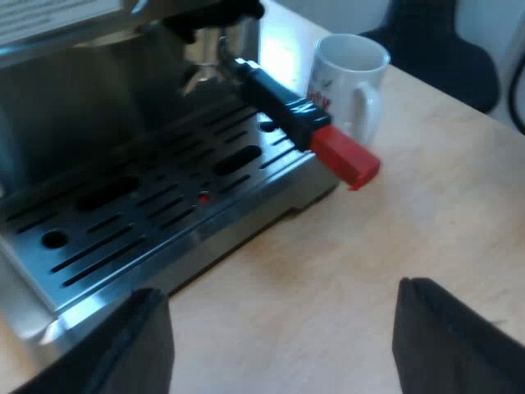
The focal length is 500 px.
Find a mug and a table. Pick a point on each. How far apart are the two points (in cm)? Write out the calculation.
Mug: pixel (348, 73), depth ~ 51.1 cm
Table: pixel (410, 230), depth ~ 49.5 cm
Gap in the image plane ~ 17.1 cm
Depth gap = 51.1 - 49.5 = 1.6 cm
Distance = sqrt(gap in the image plane**2 + depth gap**2) = sqrt(17.1**2 + 1.6**2) = 17.2 cm
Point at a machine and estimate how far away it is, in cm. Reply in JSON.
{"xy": [148, 205], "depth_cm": 40.0}
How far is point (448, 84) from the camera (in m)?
1.037
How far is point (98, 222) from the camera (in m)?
0.381
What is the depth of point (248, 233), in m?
0.427
